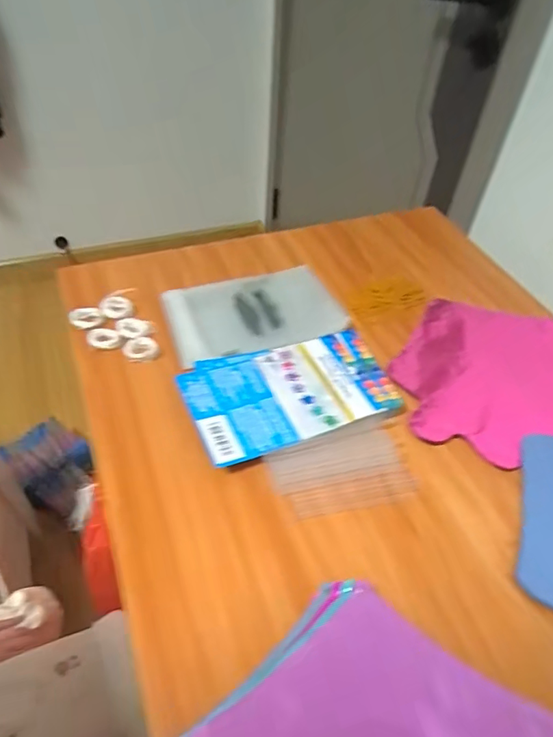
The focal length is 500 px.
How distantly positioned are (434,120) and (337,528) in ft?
3.157

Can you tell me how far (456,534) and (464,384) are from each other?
6.99 inches

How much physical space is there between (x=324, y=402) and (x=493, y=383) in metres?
0.191

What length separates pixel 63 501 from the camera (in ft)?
3.829

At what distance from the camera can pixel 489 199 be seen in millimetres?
946

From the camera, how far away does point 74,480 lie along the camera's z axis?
116.6 centimetres

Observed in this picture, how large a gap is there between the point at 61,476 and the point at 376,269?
876mm

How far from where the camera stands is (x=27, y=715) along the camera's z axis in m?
0.467

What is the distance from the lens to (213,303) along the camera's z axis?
1.905ft

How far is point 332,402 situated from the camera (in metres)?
0.488

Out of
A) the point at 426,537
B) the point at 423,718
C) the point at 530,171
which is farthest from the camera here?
the point at 530,171

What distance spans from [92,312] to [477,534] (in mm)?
456

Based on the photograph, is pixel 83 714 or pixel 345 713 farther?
pixel 83 714

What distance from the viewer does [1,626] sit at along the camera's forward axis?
2.074 feet

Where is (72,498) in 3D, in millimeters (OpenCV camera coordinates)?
(-476, 306, 1165)

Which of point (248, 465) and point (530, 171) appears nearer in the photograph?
point (248, 465)

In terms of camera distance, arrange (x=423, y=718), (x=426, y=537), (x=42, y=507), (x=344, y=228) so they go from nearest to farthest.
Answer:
(x=423, y=718) → (x=426, y=537) → (x=344, y=228) → (x=42, y=507)

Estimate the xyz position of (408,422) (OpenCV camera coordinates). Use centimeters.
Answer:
(13.1, 5.3, 49.0)

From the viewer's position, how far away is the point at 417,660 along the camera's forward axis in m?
0.331

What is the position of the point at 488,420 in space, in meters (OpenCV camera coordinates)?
(0.213, 0.052, 0.496)

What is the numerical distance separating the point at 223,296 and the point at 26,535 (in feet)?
2.559

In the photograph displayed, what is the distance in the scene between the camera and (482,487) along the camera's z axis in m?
0.448
